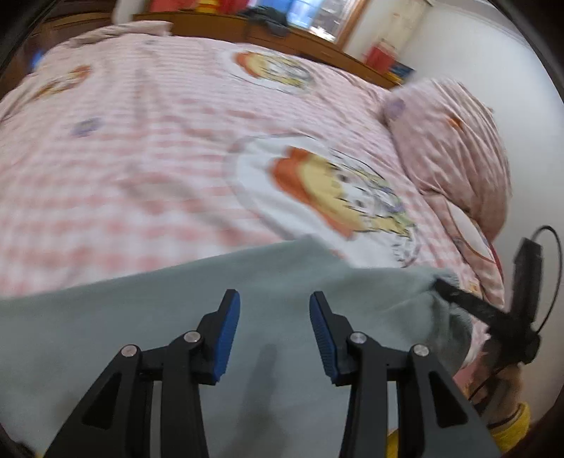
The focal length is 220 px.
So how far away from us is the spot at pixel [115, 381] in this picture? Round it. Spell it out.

two inches

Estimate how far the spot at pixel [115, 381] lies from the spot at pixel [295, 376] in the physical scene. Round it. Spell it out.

five inches

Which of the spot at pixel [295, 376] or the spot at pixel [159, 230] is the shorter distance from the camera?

the spot at pixel [295, 376]

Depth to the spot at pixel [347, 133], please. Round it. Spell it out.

nineteen inches

